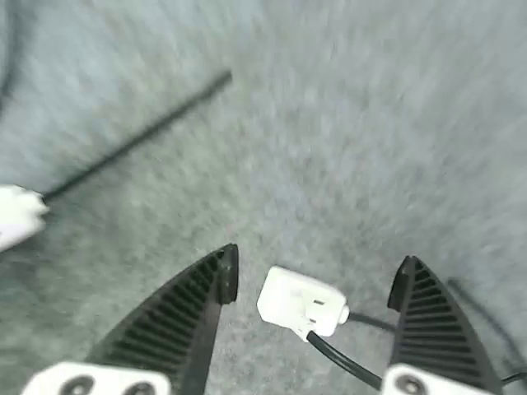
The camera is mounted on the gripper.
Operator: Tell me if the white plug at (297, 302) is wider than 69 millimeters. (Y/N)
Robot: N
Operator: What's the biggest dimension of the white plug at (297, 302) (mm)? No need to be exact. Digits only.
Robot: 51
Operator: Give the depth of the white plug at (297, 302) relative to the camera. [mm] No need to be exact. Digits only.
Robot: 220
